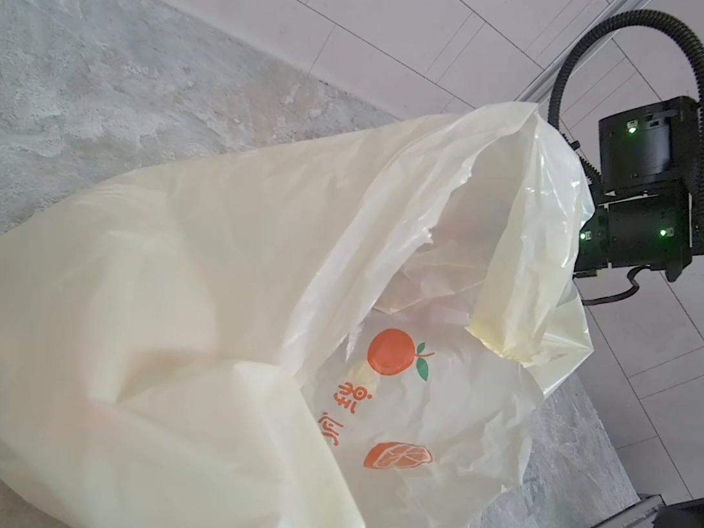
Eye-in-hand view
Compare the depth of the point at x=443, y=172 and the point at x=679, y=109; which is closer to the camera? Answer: The point at x=443, y=172.
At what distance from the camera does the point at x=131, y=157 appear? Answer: 39.6 centimeters.
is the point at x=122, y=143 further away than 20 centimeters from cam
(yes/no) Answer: Yes.
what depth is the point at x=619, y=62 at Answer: 83.5 centimeters.
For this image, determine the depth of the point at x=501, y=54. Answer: 85.9 centimeters.
